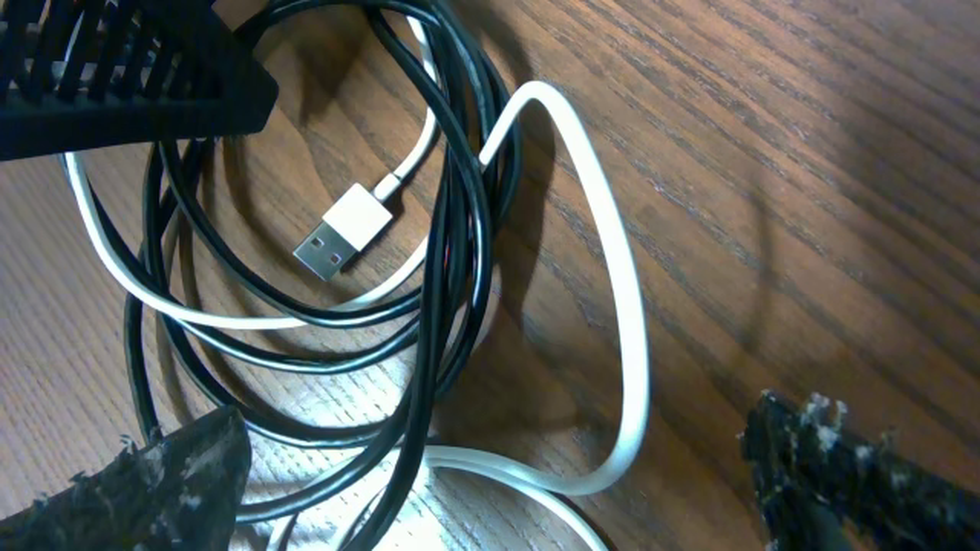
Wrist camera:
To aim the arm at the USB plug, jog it 3.6 cm left and 2.8 cm up.
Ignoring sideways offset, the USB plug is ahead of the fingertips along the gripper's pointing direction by 6.1 cm.
